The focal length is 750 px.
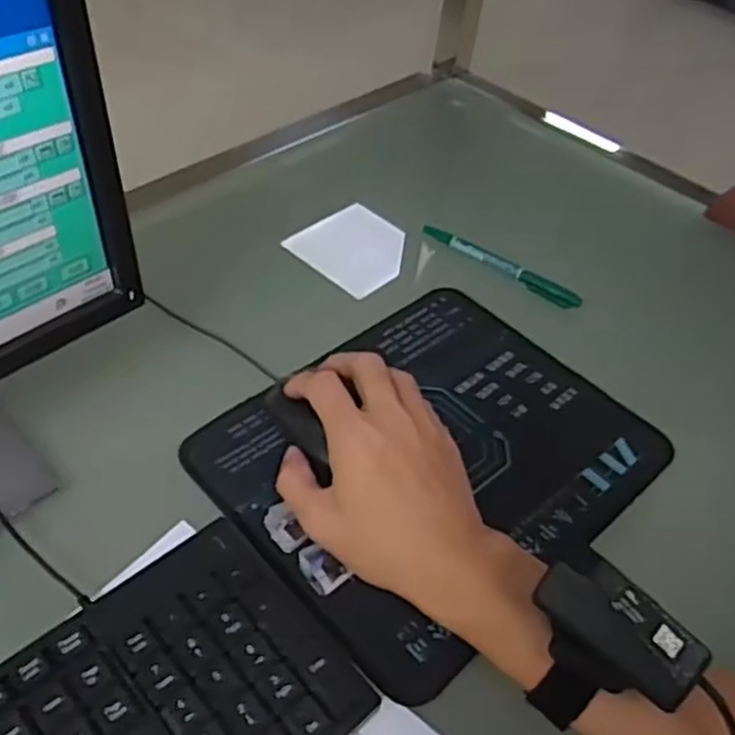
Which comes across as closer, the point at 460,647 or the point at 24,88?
the point at 24,88

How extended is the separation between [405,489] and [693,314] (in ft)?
1.414

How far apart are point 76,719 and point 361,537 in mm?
153

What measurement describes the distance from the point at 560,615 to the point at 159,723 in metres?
0.181

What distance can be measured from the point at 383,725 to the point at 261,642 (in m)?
0.070

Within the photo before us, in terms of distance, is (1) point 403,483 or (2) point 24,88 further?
(1) point 403,483

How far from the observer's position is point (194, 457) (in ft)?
1.446

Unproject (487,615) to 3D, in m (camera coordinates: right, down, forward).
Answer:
(0.057, 0.119, 0.355)

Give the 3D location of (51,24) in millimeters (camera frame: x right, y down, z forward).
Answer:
(-132, -143, 312)

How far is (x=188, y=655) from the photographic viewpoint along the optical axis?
34.2cm

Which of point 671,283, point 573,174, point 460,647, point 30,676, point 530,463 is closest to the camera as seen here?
point 30,676

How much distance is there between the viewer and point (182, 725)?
323 mm

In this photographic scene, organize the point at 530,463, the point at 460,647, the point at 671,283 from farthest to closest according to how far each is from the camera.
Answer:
the point at 671,283 > the point at 530,463 > the point at 460,647

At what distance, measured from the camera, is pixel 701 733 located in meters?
0.308

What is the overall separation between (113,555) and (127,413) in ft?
0.511

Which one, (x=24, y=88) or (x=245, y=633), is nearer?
(x=24, y=88)

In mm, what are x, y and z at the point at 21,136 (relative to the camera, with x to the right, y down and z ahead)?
(-152, -101, 327)

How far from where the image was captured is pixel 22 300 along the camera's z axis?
1.204ft

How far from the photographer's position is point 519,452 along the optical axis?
470 mm

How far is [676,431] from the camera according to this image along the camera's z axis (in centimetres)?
68.0

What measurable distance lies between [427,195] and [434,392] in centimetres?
43.1

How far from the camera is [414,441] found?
38.8 centimetres

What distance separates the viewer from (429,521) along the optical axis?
1.226 ft
